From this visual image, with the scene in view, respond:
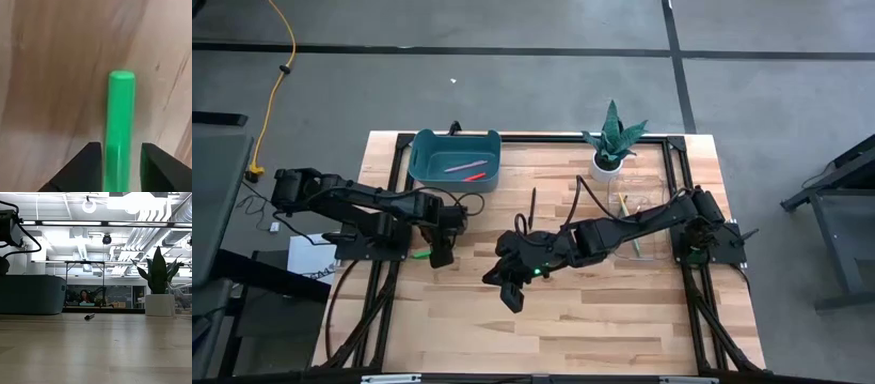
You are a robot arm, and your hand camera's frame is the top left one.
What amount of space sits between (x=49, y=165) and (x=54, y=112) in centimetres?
2.1

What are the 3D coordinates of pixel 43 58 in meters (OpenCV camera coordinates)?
(-0.018, -0.013, 0.110)

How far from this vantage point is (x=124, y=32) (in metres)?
0.111

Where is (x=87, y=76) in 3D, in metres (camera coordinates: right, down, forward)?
(-0.003, -0.007, 0.114)

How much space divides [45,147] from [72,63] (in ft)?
0.110

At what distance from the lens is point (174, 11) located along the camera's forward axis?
111mm

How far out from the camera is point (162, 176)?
79mm

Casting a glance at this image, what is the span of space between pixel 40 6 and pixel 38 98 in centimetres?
3.1

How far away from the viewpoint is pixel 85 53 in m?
0.111

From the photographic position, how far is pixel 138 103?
120mm

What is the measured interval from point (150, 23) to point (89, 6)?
2.2cm

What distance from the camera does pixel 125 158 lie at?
4.69 inches

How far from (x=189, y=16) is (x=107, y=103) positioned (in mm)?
42

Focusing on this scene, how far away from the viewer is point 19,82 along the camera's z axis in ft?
0.364

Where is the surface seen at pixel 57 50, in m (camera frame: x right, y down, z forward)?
(-0.013, -0.015, 0.110)

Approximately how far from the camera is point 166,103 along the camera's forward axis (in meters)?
0.121

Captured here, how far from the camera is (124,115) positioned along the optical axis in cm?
11.5

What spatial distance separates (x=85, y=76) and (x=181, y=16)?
39 mm
